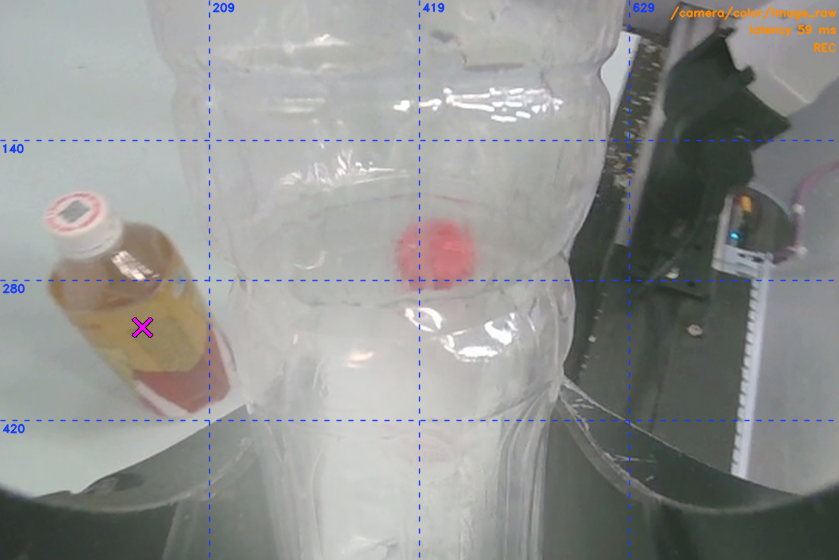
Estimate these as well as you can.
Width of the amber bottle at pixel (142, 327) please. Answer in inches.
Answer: Approx. 2.8 inches
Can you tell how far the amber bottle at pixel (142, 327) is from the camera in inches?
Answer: Approx. 13.1 inches
